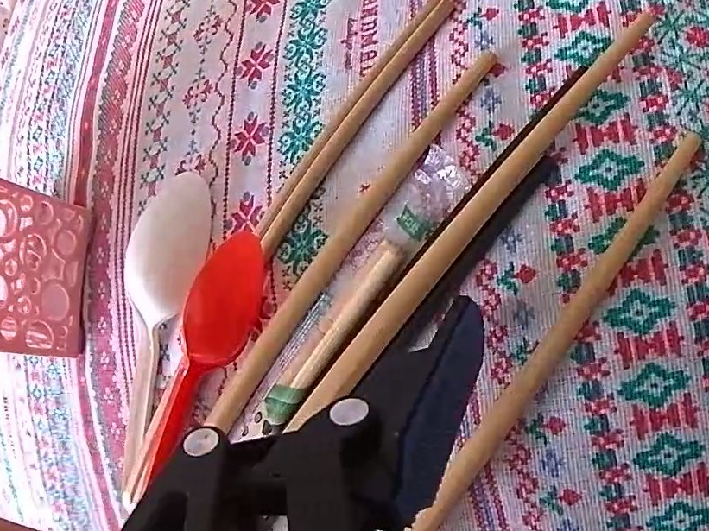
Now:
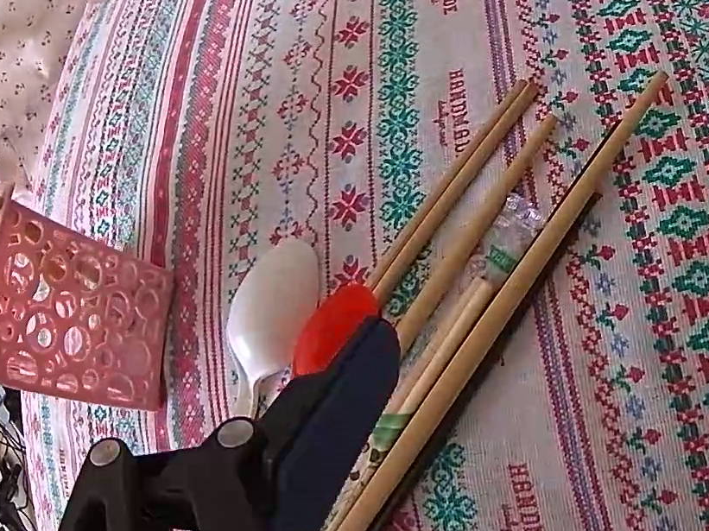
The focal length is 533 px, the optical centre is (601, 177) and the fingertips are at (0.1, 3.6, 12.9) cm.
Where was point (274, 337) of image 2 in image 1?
[167, 280]
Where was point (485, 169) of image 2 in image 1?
[389, 97]
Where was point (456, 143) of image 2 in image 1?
[361, 66]
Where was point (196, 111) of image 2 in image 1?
[123, 38]
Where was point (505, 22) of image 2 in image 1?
out of view
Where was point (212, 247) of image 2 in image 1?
[125, 182]
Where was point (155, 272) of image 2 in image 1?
[73, 211]
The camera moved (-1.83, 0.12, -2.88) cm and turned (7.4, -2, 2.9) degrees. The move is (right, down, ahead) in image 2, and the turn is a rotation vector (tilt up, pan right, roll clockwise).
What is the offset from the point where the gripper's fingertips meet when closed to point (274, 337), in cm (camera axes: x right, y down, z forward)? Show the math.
Same point in image 1: (167, 280)
Lens distortion: too large to triangulate
Estimated depth ~ 15.3 cm
Right of the camera ~ -11.3 cm
Down from the camera ~ 5.5 cm
Offset = (right, down, depth) - fingertips = (-11.3, 5.5, 15.3) - (0.1, 3.6, 12.9) = (-11.4, 1.9, 2.4) cm
If I closed now, would that point be between the fingertips? no
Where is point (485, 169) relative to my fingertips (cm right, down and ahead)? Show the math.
Same point in image 1: (389, 97)
Lens distortion: too large to triangulate
Estimated depth ~ 18.0 cm
Right of the camera = (x - centre x) * depth / focal length = (485 - 601) * 18.0 / 533 = -3.9 cm
Down from the camera = (y - centre y) * depth / focal length = (169 - 177) * 18.0 / 533 = -0.3 cm
Offset = (right, down, depth) - fingertips = (-3.9, -0.3, 18.0) - (0.1, 3.6, 12.9) = (-4.0, -3.9, 5.1) cm
If I closed now, would that point be between the fingertips? no
